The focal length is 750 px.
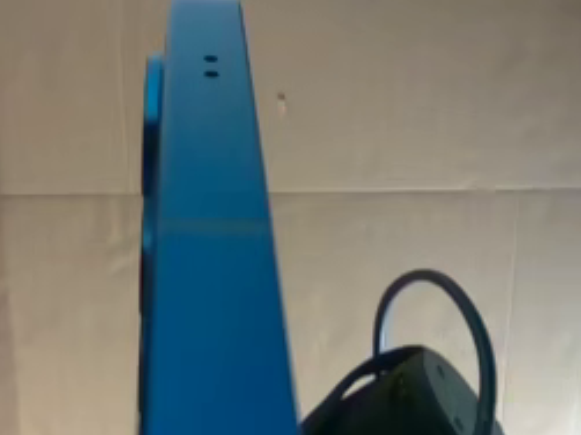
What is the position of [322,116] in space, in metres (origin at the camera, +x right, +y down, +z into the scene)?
(0.035, -0.120, 0.917)

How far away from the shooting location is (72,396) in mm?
1001

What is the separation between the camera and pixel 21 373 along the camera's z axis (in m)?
0.989

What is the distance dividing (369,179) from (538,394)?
0.364 m

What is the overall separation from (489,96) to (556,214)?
0.168 meters

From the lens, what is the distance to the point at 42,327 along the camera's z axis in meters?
0.975

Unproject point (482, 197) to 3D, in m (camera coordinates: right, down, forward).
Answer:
(0.227, -0.023, 0.950)

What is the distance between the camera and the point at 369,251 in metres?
0.961

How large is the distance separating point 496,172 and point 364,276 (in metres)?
0.201

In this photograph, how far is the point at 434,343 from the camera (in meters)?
0.996

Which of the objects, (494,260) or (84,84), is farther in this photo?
(494,260)

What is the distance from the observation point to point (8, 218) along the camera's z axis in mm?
934

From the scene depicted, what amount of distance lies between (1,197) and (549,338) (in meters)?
0.721

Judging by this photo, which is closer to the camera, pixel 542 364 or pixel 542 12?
pixel 542 12

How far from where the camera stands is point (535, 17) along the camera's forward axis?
35.36 inches

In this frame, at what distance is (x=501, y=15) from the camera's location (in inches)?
35.28

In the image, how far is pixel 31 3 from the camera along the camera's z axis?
2.848 ft

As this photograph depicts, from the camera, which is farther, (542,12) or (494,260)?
(494,260)

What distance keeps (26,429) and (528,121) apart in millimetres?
768

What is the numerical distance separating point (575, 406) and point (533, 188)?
0.299 meters

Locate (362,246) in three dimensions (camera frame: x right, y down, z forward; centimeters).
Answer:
(8.5, 3.6, 95.9)
